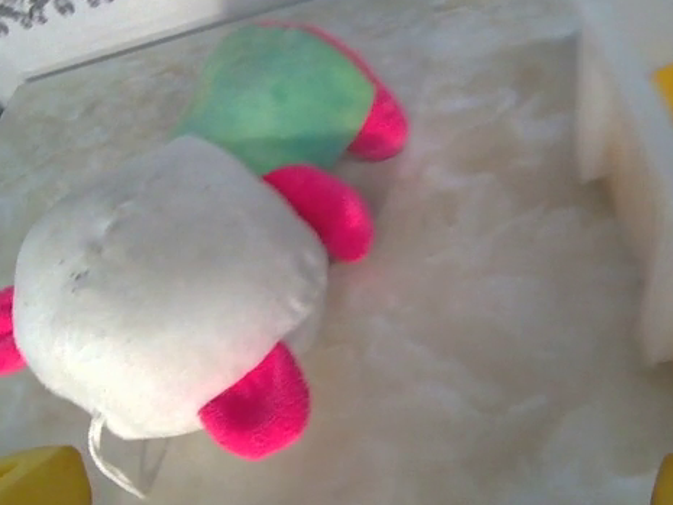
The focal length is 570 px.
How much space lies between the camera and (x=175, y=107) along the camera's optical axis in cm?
39.3

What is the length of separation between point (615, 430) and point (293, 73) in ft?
0.600

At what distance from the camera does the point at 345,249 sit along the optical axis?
24.3 cm

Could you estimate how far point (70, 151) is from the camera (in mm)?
400

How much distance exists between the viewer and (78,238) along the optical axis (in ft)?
0.654

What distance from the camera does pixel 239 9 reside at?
0.451m

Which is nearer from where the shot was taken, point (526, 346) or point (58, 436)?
point (526, 346)

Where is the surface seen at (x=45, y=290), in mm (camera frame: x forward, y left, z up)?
(197, 98, -13)

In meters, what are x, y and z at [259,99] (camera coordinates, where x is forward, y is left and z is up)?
(0.235, 0.031, 0.062)

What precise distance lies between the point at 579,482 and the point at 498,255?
0.321 feet

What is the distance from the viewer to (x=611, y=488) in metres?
0.174

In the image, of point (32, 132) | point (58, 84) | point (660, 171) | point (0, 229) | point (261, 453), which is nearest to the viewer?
point (660, 171)

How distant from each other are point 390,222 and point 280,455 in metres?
0.117

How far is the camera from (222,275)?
0.619ft

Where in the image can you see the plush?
(172, 282)

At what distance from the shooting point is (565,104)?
285 mm

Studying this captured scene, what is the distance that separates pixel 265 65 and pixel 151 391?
137 mm

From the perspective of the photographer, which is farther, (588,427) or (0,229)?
(0,229)
